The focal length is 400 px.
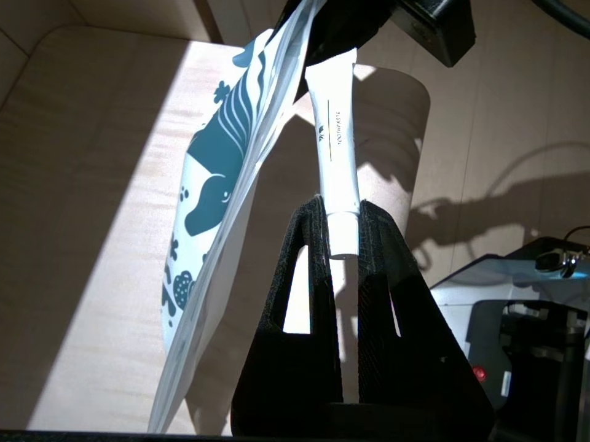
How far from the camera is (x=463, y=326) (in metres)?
0.734

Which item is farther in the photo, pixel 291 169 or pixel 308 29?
pixel 291 169

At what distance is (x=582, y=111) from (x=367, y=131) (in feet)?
3.697

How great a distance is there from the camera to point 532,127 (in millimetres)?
1104

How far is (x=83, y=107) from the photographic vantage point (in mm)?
352

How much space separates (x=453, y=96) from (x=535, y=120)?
238 mm

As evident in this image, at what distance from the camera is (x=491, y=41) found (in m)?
1.203

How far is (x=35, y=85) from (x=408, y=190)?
1.123 feet

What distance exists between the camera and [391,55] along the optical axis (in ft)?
4.012

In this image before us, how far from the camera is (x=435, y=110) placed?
3.767ft

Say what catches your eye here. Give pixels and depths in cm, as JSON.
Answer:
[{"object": "tube", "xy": [336, 154], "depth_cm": 12.1}]

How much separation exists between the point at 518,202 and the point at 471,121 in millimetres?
268

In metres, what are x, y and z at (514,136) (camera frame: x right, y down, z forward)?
(0.611, -0.236, 1.101)

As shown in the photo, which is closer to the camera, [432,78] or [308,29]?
[308,29]

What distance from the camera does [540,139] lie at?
109.2cm

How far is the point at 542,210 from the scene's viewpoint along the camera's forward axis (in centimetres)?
102.9

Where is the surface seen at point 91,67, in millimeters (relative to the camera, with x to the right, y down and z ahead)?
(-185, -139, 365)
